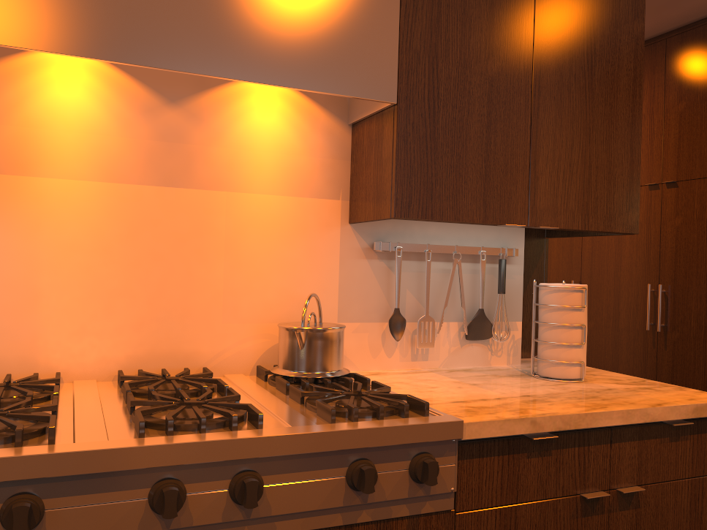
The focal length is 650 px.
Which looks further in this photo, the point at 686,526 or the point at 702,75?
the point at 702,75

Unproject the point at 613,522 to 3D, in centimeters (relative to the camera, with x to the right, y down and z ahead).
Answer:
(64, 63, 159)

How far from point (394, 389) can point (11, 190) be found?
110 cm

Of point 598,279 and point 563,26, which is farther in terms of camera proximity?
point 598,279

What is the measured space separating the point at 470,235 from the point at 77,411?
1332 millimetres

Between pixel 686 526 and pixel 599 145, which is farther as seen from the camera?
pixel 599 145

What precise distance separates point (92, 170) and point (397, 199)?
0.81 metres

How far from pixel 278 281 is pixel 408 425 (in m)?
0.74

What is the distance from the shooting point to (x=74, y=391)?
1564mm

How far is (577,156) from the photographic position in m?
1.97

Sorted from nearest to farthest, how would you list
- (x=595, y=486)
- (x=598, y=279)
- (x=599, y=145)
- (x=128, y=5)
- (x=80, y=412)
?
(x=80, y=412)
(x=128, y=5)
(x=595, y=486)
(x=599, y=145)
(x=598, y=279)

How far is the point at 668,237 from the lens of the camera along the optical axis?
347 cm

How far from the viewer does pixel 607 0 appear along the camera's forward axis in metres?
2.01

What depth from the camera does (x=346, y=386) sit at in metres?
1.70

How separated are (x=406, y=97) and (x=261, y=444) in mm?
996

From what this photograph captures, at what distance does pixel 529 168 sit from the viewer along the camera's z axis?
1.90 m

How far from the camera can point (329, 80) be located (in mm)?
1644

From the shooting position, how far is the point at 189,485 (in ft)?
3.84

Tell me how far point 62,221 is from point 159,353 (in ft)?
1.41

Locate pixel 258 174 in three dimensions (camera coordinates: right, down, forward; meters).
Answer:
(-0.28, -0.26, 1.89)

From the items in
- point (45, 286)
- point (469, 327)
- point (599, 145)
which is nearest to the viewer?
point (45, 286)

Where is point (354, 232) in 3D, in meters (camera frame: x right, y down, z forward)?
(0.00, -0.10, 2.01)

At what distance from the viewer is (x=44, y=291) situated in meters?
1.67
